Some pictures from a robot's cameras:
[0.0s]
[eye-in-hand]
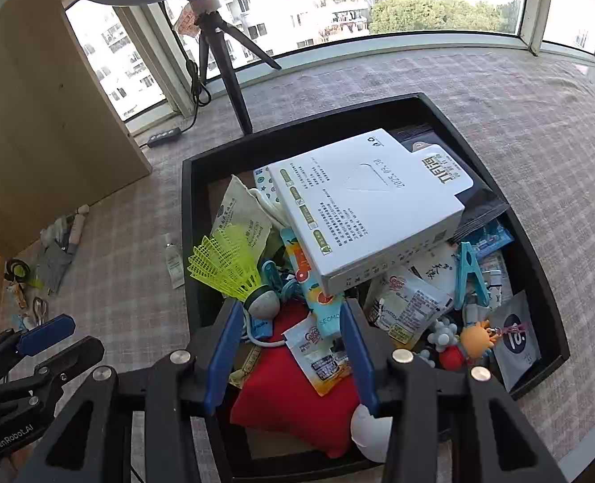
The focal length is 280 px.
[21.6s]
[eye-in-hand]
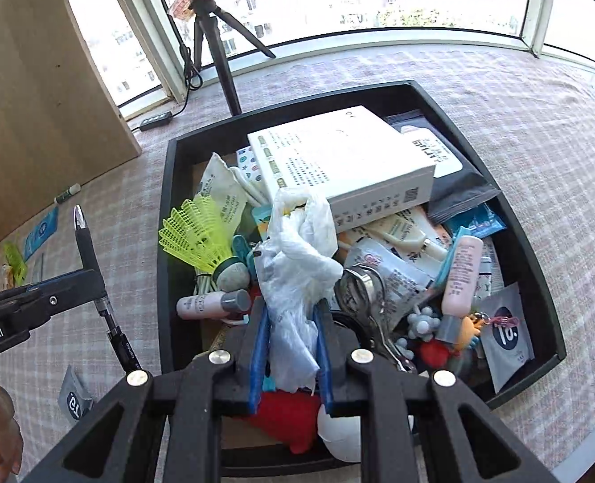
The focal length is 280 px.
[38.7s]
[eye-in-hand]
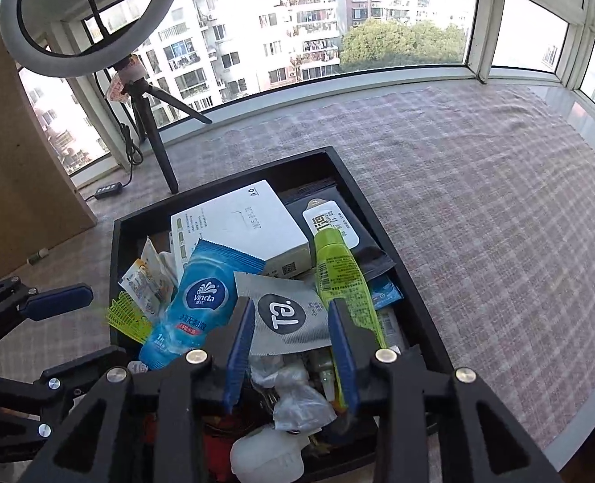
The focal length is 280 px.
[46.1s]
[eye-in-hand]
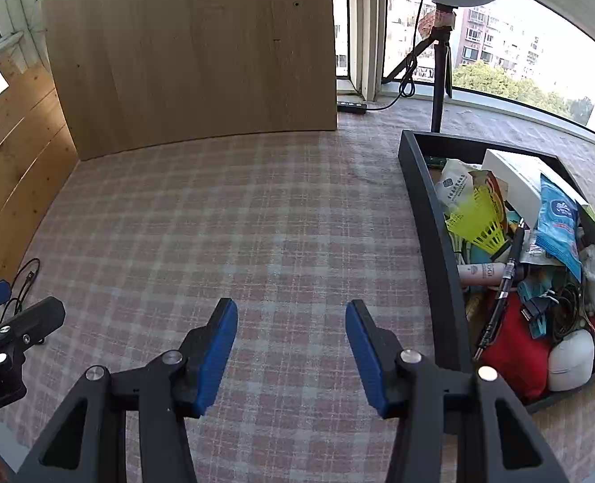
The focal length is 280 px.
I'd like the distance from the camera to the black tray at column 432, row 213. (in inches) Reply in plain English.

The black tray at column 432, row 213 sits about 9.7 inches away.

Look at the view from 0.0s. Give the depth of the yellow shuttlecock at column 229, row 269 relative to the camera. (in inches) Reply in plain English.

About 8.5 inches.

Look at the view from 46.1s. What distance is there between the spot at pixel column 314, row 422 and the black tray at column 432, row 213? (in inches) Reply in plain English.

The distance is about 8.6 inches.

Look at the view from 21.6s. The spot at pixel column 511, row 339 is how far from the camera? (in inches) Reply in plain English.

Somewhere near 6.2 inches.

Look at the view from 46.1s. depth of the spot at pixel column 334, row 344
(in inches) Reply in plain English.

9.1 inches.

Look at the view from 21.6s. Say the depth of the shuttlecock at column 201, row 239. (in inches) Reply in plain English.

Around 8.0 inches.

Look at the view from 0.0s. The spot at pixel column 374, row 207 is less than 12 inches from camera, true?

Yes.

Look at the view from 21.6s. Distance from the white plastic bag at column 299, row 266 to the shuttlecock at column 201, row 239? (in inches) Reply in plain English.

Approximately 4.6 inches.

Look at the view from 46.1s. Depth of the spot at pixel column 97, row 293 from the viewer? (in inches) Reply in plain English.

Its depth is about 10.6 inches.

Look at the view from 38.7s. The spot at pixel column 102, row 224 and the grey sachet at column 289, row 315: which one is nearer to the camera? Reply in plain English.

That's the grey sachet at column 289, row 315.

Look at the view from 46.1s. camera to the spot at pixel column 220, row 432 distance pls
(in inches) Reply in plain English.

It's roughly 7.4 inches from the lens.

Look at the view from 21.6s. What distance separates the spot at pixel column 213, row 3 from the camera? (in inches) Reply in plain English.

Estimated at 9.5 inches.

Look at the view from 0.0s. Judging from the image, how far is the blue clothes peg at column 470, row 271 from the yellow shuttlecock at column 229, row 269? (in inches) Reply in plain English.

That's roughly 7.5 inches.

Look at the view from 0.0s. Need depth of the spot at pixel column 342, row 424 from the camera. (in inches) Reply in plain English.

Its depth is about 6.6 inches.

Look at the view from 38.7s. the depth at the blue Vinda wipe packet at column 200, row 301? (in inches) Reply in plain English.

Close to 7.8 inches.

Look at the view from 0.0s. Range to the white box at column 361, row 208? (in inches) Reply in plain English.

Depth: 7.4 inches.

